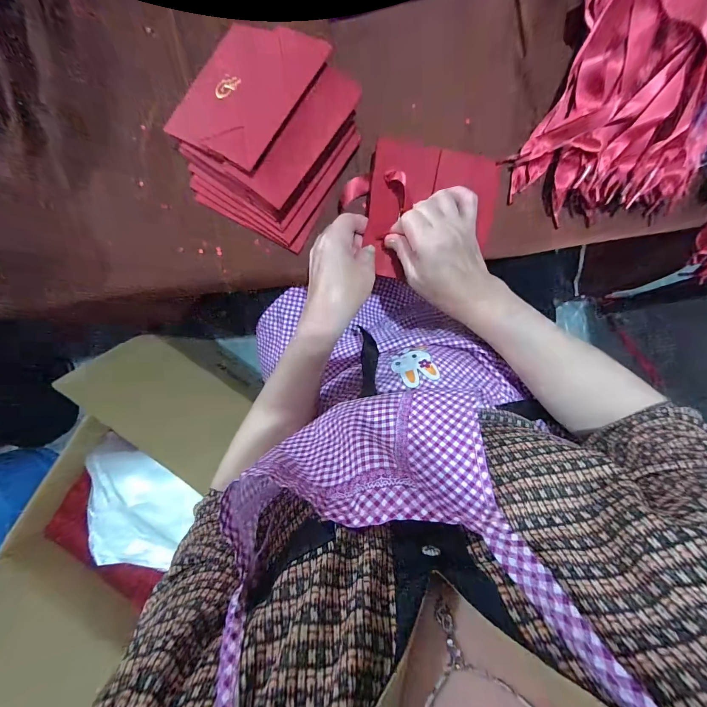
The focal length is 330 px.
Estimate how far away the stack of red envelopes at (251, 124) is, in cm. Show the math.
Edge pixels: (317, 37), (220, 214)
Physical span ~ 20.7 cm
Span in pixels = sqrt((317 - 220)**2 + (214 - 37)**2) = 202 px
Distance = focal length * physical span / span in pixels = 330 * 20.7 / 202 = 33.8 cm
